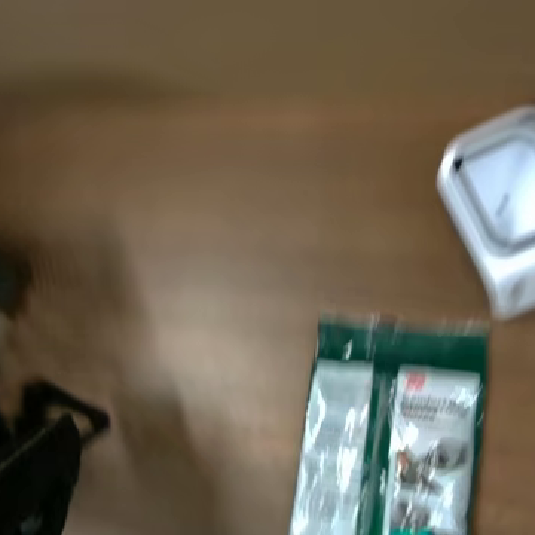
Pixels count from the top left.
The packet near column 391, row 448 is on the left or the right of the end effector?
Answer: Right, no doubt.
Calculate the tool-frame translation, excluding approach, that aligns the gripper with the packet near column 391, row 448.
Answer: Move the gripper 6.0 cm to the right and 20.9 cm down.
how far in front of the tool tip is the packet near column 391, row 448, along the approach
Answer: Around 20.7 cm to go.
